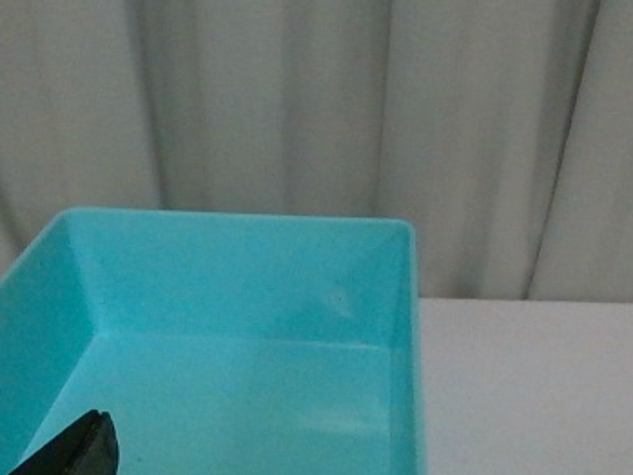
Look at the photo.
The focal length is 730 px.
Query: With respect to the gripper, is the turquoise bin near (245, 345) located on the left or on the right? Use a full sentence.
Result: From the hand's current position, the turquoise bin near (245, 345) is to the left.
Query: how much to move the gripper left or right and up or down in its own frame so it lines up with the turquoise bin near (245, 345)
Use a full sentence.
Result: To line the gripper up with the turquoise bin near (245, 345) in its own frame, it should move 7.1 cm left and 24.7 cm down.
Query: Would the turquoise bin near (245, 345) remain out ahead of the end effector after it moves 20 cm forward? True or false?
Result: True
